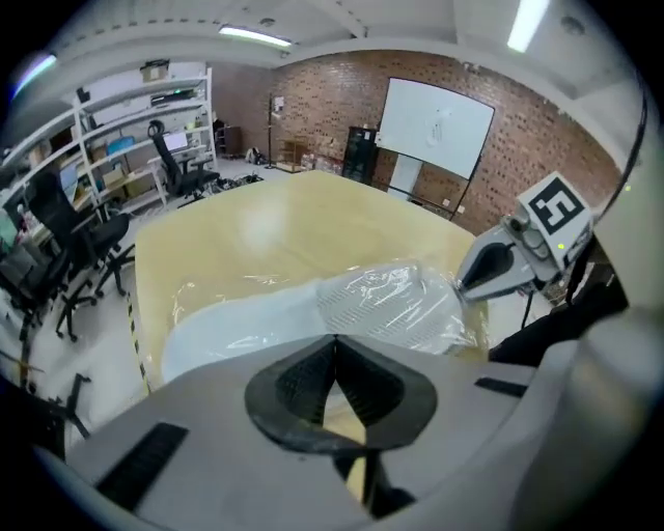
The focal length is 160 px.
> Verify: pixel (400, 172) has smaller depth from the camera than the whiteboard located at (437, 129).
No.
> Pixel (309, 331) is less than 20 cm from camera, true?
Yes.
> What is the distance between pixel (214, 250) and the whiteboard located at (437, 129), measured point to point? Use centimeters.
The whiteboard located at (437, 129) lies at a distance from pixel (214, 250) of about 215 cm.
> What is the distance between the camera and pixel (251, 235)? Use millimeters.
In this image, the depth of pixel (251, 235) is roughly 228 mm.
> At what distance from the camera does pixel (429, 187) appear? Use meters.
The distance between the lens and pixel (429, 187) is 2.04 m.
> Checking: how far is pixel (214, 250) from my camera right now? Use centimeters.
The distance between the lens and pixel (214, 250) is 19 cm.
